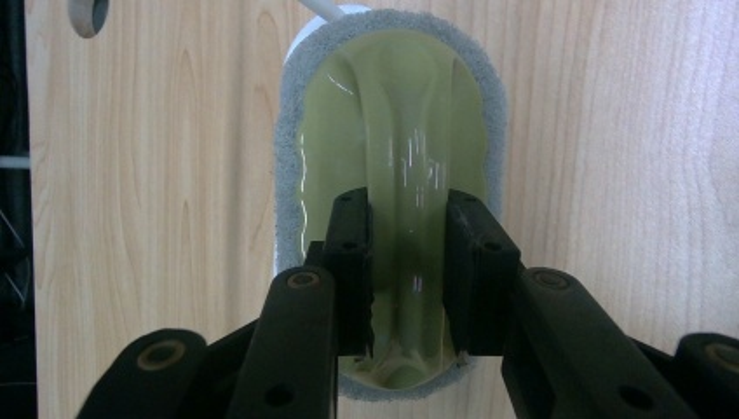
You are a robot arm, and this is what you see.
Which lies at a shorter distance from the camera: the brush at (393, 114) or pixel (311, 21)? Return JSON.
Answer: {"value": "brush at (393, 114)"}
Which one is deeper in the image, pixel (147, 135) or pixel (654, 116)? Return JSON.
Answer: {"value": "pixel (147, 135)"}
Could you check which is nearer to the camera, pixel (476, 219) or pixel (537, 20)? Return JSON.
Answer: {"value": "pixel (476, 219)"}
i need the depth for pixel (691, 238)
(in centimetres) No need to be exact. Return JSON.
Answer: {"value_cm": 14}
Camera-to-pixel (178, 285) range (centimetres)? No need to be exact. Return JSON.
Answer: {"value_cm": 26}
